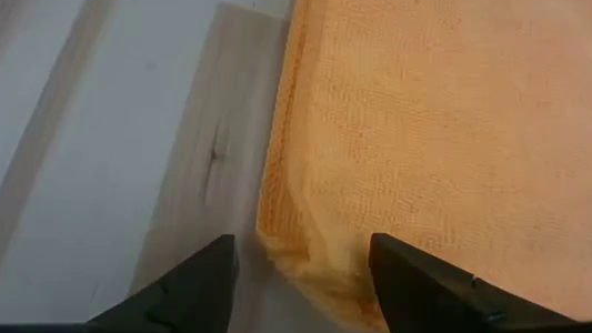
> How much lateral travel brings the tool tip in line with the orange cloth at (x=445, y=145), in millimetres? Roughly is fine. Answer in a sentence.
The side offset from the fingertips to the orange cloth at (x=445, y=145) works out to 53 millimetres right.
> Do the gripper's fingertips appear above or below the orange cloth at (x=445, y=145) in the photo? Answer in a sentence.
The gripper's fingertips appear below the orange cloth at (x=445, y=145) in the photo.
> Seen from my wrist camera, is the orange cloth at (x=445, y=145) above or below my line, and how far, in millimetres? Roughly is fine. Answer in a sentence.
In the gripper's frame, the orange cloth at (x=445, y=145) sits relative to its pointing line, up or down, at 24 millimetres up.
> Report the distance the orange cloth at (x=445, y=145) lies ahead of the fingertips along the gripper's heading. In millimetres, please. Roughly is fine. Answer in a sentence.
Depth-wise, along the approach, the orange cloth at (x=445, y=145) lies in front of the fingers by 29 millimetres.
